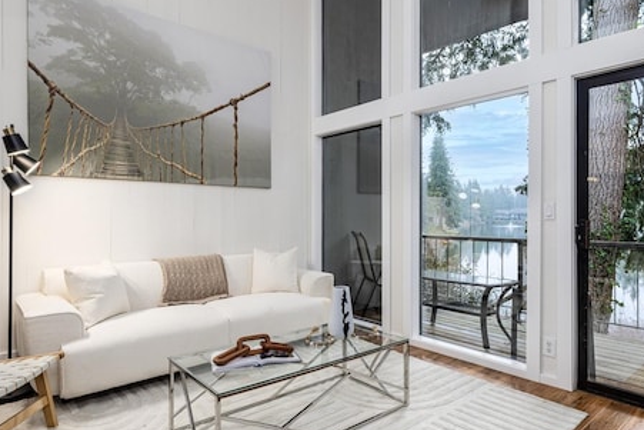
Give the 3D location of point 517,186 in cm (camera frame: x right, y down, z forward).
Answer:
(143, -21, 309)

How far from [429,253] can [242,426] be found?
6.97 ft

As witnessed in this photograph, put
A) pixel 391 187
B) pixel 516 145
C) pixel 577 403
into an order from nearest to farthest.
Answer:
1. pixel 577 403
2. pixel 516 145
3. pixel 391 187

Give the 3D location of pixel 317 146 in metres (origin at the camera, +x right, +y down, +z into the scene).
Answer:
(-0.04, -0.74, 4.66)

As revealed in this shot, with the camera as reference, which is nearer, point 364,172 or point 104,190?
point 104,190

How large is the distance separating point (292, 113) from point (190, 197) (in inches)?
57.1

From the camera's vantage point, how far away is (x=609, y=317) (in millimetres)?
2620

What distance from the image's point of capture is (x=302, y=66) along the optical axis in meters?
4.65

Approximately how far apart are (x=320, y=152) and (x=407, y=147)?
1235 millimetres

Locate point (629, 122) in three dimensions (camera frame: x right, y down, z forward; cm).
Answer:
(185, -56, 254)

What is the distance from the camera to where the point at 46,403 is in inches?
87.1

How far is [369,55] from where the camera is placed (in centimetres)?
415

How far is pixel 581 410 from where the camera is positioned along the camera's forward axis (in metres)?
2.38

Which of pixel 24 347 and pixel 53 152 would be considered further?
pixel 53 152

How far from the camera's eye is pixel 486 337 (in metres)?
3.30

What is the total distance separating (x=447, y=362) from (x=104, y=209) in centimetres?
292

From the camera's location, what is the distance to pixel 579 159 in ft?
8.86

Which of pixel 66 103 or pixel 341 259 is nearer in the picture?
pixel 66 103

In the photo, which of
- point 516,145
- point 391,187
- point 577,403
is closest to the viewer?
point 577,403

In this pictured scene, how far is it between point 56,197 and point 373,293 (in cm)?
277

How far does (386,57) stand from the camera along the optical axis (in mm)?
3888

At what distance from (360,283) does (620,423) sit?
2.42 metres

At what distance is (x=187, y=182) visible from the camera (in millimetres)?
3809
